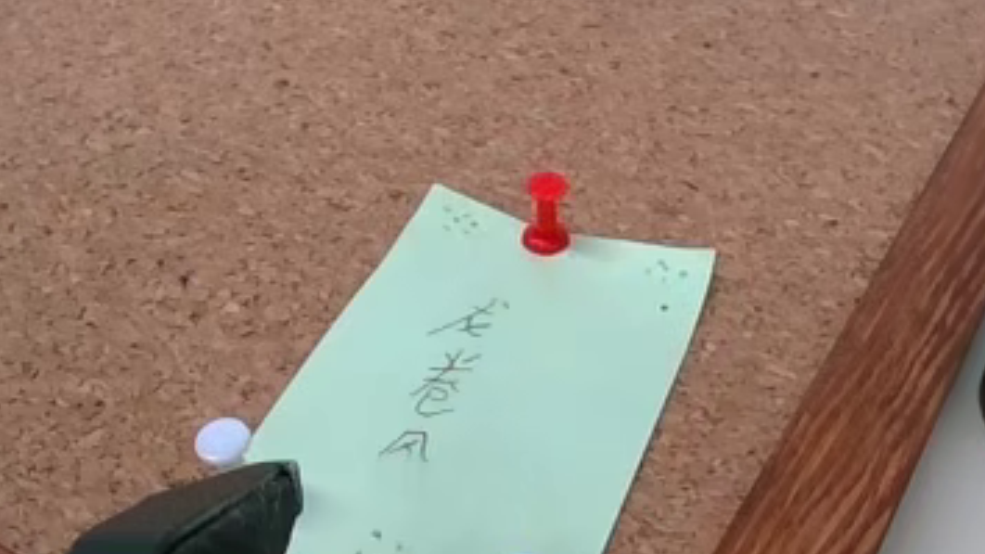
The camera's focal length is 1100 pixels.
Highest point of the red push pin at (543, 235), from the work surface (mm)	24
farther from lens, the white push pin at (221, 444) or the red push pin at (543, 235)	red push pin
